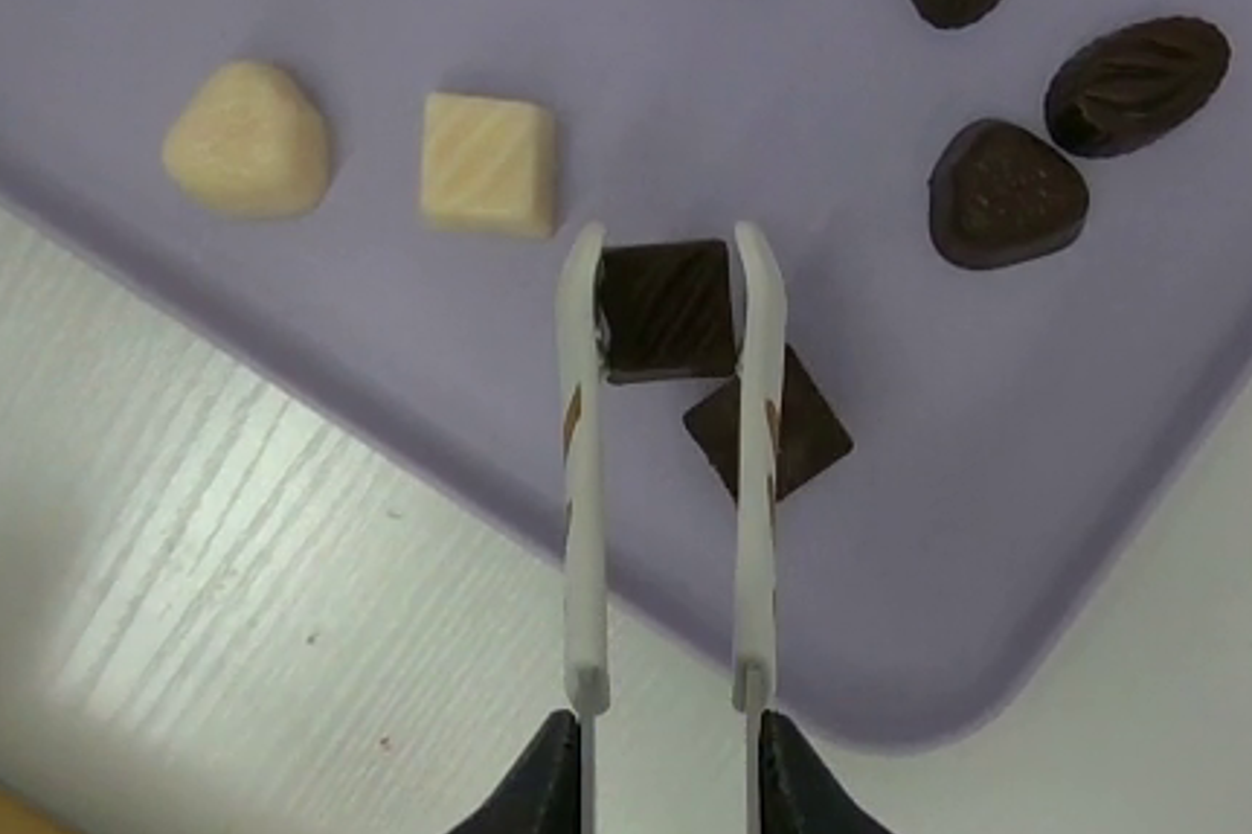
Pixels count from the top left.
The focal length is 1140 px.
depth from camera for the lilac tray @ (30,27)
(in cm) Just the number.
23.6

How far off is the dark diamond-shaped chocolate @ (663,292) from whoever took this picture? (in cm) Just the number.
19.3

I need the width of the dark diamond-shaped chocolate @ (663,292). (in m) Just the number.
0.022

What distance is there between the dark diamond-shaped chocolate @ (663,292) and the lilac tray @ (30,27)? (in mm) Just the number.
156

